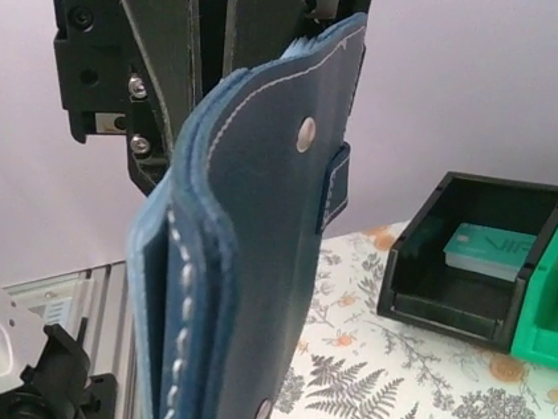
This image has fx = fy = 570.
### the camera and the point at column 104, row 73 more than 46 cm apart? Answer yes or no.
no

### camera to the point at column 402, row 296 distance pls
I'd say 56.8 cm.

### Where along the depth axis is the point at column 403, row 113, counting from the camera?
Looks like 71.0 cm.

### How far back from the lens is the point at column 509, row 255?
62.9 cm from the camera.

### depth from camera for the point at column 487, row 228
The camera is 66.7 cm from the point at column 487, row 228.

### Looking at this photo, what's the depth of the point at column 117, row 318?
Maybe 67.8 cm.

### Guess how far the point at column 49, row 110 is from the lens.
Around 64.2 cm.

